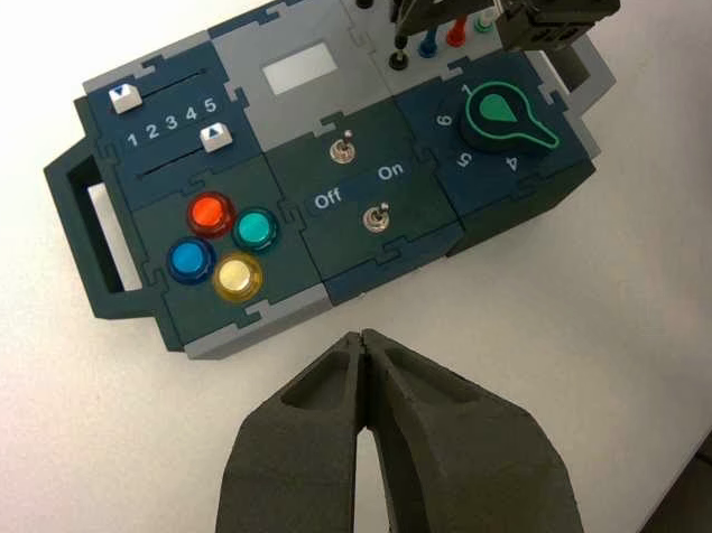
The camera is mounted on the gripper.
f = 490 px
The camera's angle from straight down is 10 deg.
